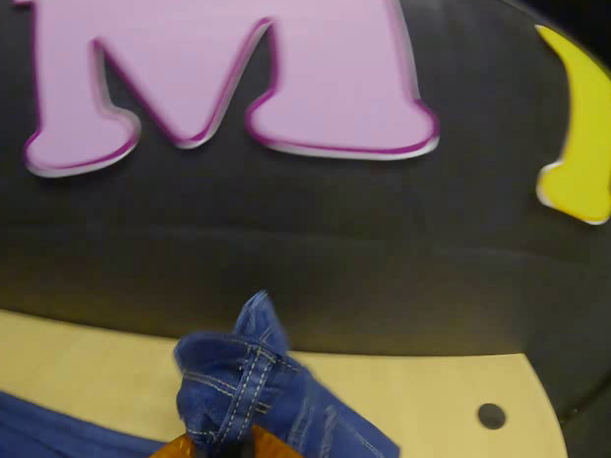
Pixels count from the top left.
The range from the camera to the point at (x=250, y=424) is 10.8 centimetres.
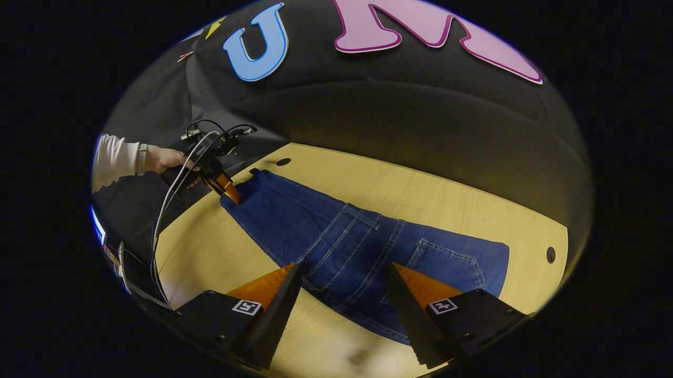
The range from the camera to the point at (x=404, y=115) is 28.0 centimetres.
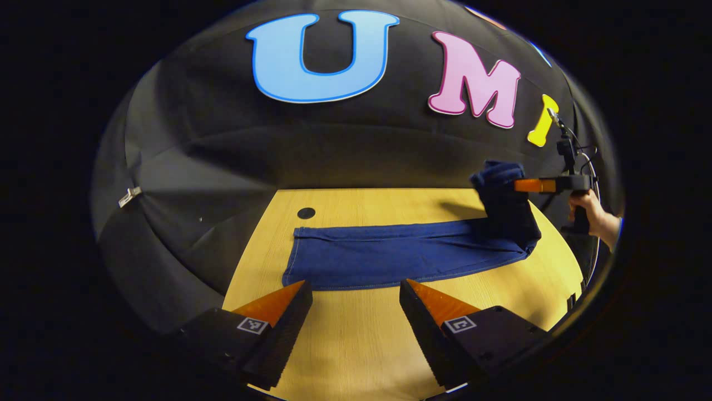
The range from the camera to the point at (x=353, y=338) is 21.8 centimetres.
